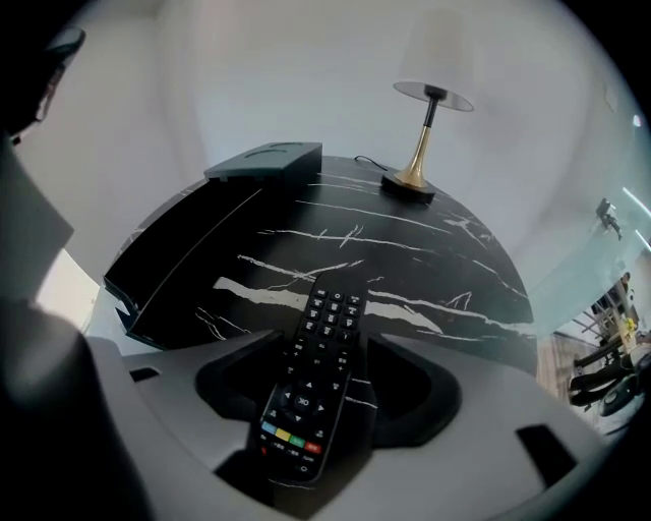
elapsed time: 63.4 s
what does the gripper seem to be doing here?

it seems to be picking up or putting down a black remote control.

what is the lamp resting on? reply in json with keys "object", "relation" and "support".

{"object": "lamp", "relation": "on", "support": "black marble-patterned table"}

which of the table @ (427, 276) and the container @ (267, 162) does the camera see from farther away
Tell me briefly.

Looking at the table @ (427, 276) and the container @ (267, 162), the one further back is the container.

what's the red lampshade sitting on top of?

the lampshade is actually white, and it sits on a stand with a gold lower part and a dark base.

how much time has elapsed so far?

63.4 seconds have elapsed.

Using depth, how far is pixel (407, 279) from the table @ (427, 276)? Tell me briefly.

The estimated distance from the table @ (427, 276) to pixel (407, 279) is 2.9 centimetres.

